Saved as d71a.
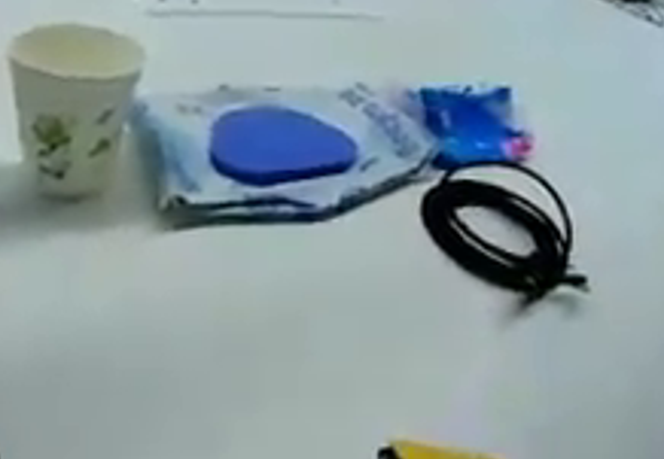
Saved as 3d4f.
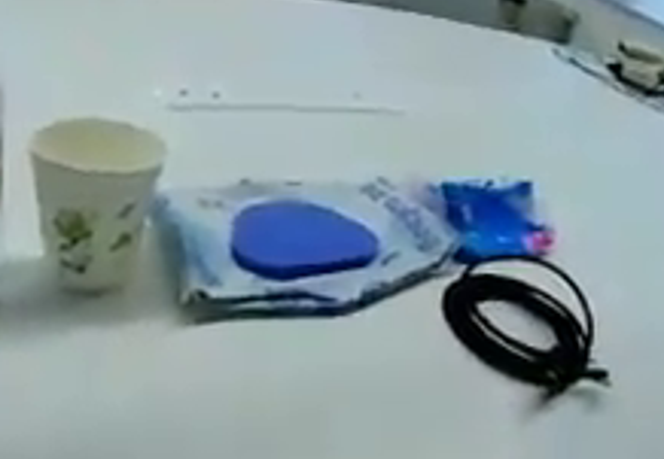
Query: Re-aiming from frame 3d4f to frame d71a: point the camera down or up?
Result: Down
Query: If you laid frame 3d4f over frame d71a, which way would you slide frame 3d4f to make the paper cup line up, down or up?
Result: Up
